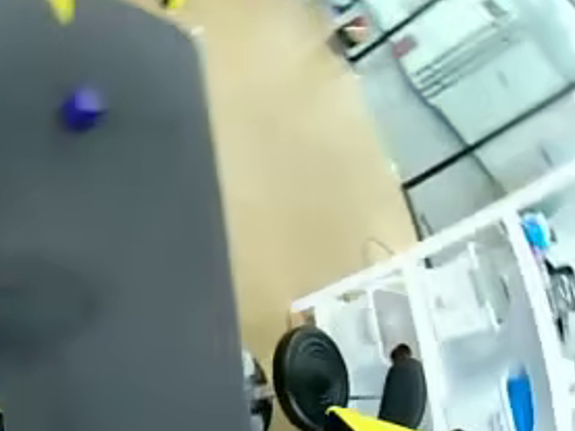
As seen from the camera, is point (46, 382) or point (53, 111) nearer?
point (46, 382)

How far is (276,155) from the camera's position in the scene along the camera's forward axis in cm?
233.1

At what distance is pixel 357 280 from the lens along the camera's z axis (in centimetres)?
165.9

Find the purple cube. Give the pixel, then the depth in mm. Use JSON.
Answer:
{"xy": [84, 105], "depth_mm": 435}

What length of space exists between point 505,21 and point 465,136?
110.1 centimetres

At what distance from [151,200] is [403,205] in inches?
126.39

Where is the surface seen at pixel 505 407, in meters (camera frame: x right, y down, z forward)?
(0.685, 0.531, 1.114)

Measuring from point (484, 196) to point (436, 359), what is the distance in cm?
220.8

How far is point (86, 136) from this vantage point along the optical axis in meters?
0.455

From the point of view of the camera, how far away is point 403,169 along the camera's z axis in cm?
369.4

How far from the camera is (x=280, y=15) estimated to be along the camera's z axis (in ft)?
11.614

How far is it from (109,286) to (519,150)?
131.54 inches

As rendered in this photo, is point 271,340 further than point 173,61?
Yes

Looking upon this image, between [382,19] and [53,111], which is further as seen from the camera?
[382,19]

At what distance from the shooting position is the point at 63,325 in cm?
33.8

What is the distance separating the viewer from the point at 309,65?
132.85 inches

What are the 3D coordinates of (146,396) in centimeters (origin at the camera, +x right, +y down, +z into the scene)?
(-12.6, 16.9, 36.9)

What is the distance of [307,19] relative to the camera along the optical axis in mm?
4033
